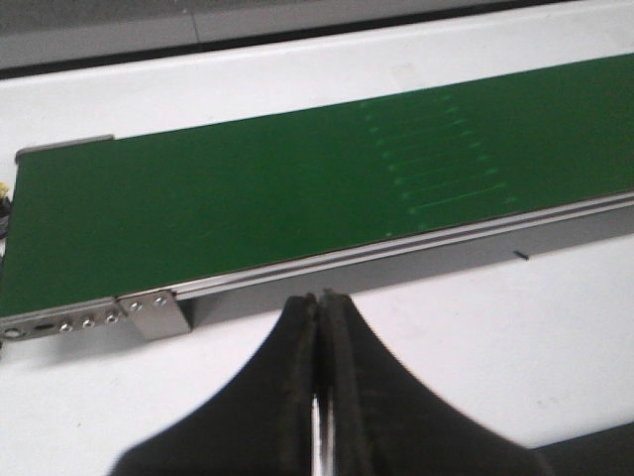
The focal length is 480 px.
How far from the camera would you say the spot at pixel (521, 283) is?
approx. 39.4 centimeters
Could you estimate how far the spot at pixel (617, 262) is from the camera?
approx. 40.3 centimeters
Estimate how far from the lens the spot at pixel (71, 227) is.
approx. 35.0 centimeters
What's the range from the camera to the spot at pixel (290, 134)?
approx. 40.3 centimeters
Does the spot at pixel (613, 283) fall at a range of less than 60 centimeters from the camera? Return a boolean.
true
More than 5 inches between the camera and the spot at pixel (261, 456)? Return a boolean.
false
